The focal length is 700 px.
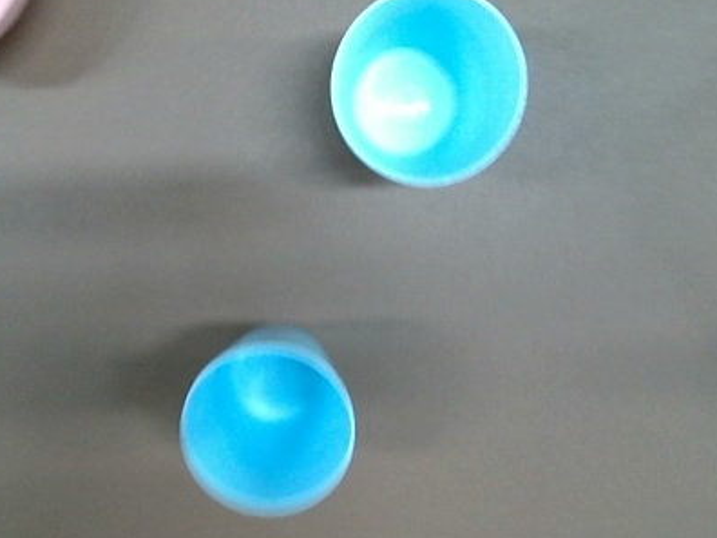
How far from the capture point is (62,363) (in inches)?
14.98

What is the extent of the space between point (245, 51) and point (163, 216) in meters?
0.095

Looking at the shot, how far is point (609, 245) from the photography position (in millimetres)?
386

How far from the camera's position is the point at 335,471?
30.6cm

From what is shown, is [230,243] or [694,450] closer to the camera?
[230,243]

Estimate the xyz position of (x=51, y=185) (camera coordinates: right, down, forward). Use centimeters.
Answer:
(-16.5, -4.5, 36.6)

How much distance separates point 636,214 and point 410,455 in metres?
0.179

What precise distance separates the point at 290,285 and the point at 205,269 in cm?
4.7

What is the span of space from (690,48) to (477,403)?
212 millimetres

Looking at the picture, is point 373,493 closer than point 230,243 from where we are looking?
No

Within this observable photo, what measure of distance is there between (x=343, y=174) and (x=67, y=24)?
161 millimetres

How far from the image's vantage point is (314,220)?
37.6cm

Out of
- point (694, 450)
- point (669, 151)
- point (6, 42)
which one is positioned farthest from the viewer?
point (694, 450)

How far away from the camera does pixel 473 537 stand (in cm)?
40.7

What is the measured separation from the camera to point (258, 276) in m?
0.379

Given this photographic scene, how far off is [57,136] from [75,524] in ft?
0.736

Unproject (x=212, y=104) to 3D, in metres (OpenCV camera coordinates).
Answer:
(-0.076, -0.085, 0.365)

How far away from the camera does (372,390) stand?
0.392 meters

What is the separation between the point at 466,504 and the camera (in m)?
0.404

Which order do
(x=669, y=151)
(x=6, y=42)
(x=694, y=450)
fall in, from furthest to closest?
(x=694, y=450) > (x=669, y=151) > (x=6, y=42)

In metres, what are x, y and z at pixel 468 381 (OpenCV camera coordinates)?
(0.060, 0.063, 0.393)

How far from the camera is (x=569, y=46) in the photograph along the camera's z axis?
0.370 metres
